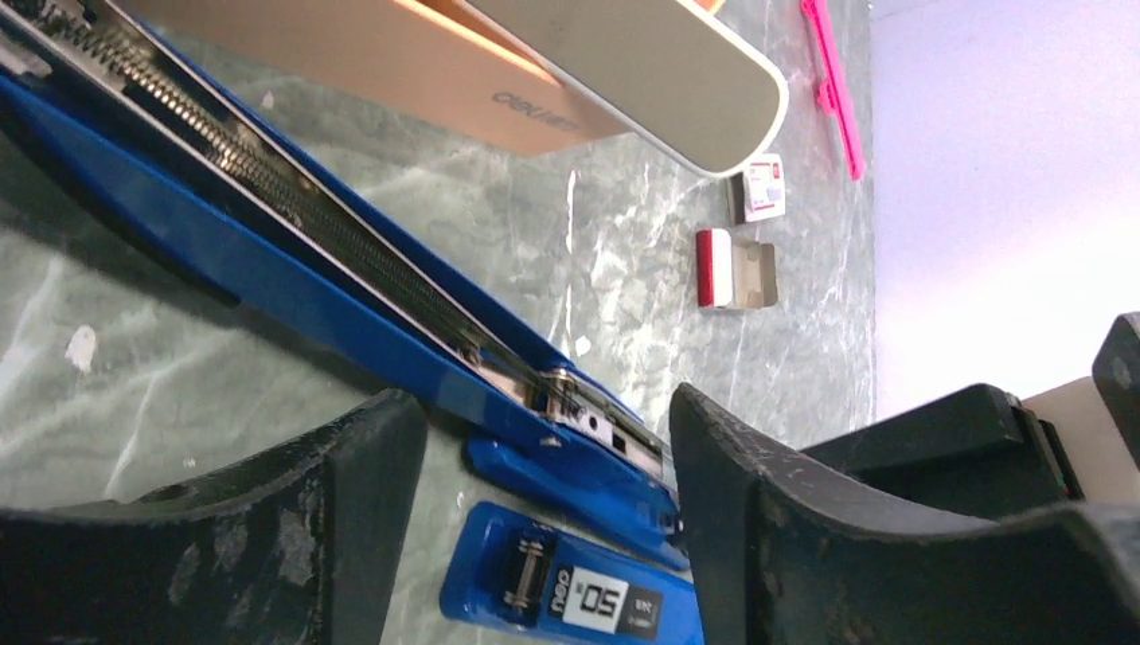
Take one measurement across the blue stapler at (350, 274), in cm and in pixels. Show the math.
Physical size ≈ 2.8 cm
Opposite edges: (304, 334), (392, 222)
Apparent size = √((392 − 304)² + (334 − 222)²) = 142 px
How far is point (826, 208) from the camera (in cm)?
50.6
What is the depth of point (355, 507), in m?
0.101
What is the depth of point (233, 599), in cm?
6.4
